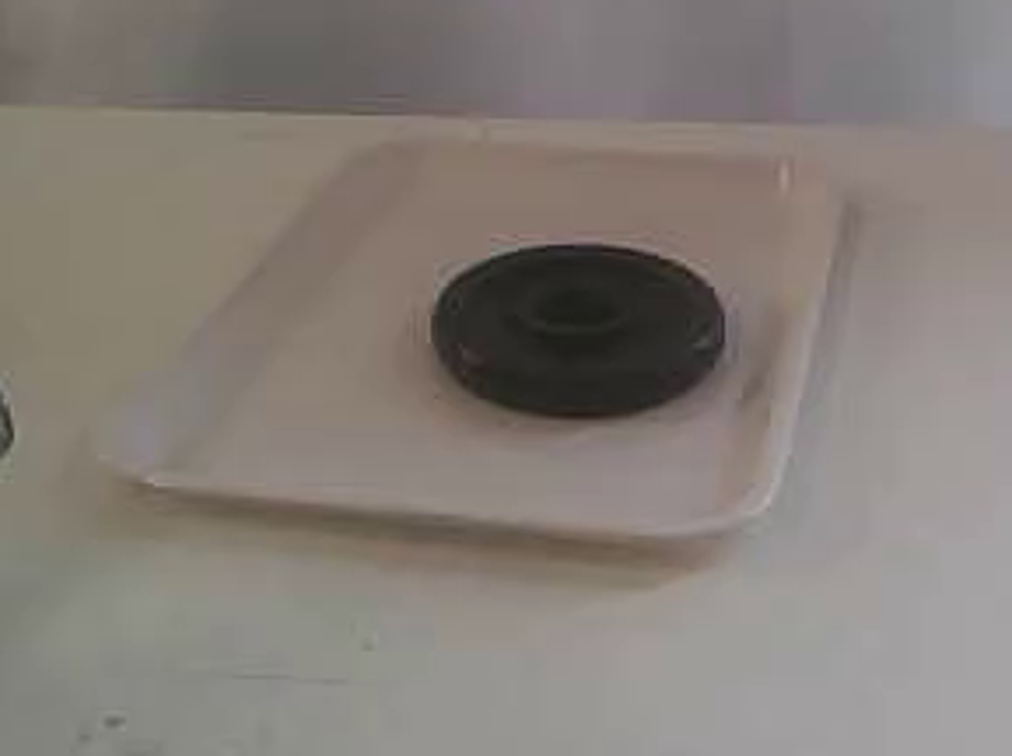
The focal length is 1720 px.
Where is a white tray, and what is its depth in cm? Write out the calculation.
Pixel: (309, 397)
Endpoints: (227, 301), (805, 362)
Span in the image = sqrt((805 - 227)^2 + (362 - 301)^2) = 581 px
True span ≈ 19.7 cm
Depth = focal length * true span / span in the image = 1720 * 19.7 / 581 = 58.3 cm
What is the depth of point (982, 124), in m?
0.788
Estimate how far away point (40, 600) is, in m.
0.454
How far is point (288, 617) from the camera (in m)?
0.444
